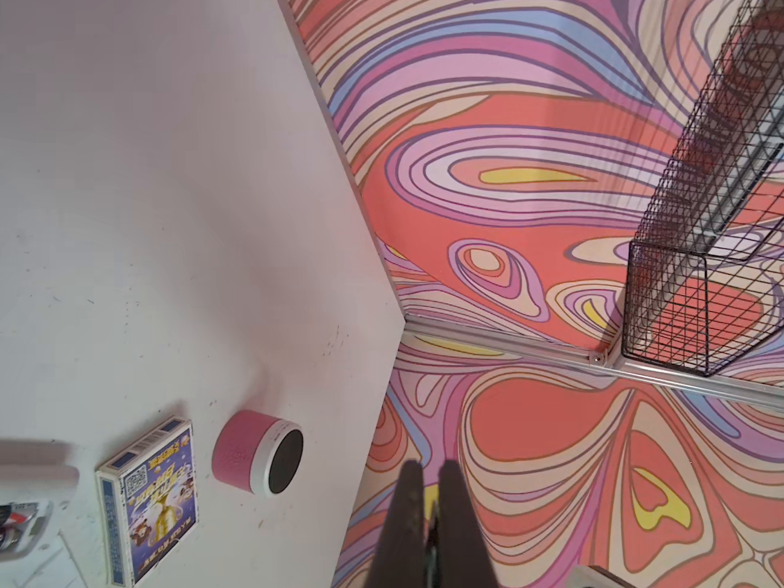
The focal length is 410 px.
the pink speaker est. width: 7.7 centimeters
